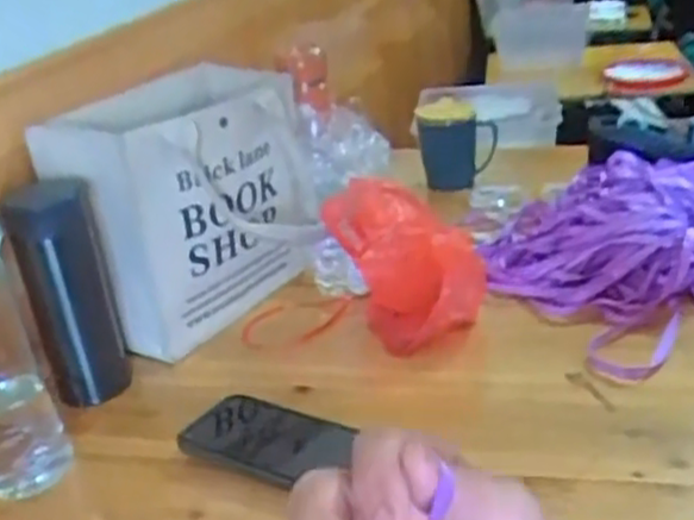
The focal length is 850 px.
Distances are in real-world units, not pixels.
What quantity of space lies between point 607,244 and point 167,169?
43.4 cm

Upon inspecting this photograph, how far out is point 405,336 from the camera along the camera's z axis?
0.808m

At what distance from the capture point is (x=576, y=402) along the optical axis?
0.706 meters

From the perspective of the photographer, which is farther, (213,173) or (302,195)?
(302,195)

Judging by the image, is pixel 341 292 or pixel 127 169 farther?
pixel 341 292

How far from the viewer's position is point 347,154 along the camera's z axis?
984mm

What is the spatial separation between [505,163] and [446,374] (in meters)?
0.595

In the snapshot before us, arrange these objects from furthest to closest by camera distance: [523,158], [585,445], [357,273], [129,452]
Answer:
1. [523,158]
2. [357,273]
3. [129,452]
4. [585,445]

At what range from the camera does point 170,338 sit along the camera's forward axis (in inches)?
33.34

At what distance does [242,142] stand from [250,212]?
7.5 cm

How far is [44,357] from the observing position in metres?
0.770

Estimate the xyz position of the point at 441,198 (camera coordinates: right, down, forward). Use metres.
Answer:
(0.120, -0.079, 1.088)

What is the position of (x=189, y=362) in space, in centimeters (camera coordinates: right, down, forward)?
(-14.9, 9.8, 82.7)

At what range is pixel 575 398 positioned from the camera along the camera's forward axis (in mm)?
711

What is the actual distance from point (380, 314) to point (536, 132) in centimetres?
140.5

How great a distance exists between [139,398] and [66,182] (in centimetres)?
21.1

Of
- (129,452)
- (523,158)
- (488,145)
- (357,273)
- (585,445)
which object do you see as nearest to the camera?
(585,445)

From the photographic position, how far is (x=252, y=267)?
90.4cm

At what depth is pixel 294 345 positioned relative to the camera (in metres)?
0.827

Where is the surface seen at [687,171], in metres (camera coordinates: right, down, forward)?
(0.380, -0.099, 0.932)

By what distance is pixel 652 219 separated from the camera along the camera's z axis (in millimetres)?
841

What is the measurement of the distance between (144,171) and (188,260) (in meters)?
0.101

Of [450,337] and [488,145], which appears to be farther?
[488,145]
